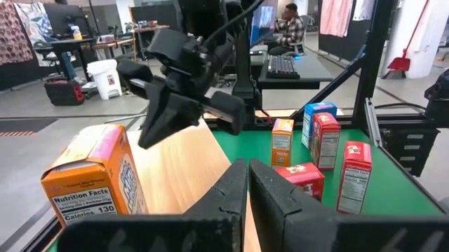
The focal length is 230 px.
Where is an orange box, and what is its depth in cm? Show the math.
Position in the image: (283, 129)
Edges: (271, 143), (291, 144)
Size in pixels = √((291 − 271)² + (144 − 143)²) = 20 px
True size ≈ 4.2 cm
Distance from the camera = focal length × true size / size in pixels = 230 × 4.2 / 20 = 48.3 cm
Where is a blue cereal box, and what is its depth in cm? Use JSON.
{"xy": [323, 107], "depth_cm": 58.0}
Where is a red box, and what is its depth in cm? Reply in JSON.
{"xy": [358, 164], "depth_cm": 37.6}
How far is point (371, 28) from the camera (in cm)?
60.3
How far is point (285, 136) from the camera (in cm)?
48.5
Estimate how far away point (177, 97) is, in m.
0.284
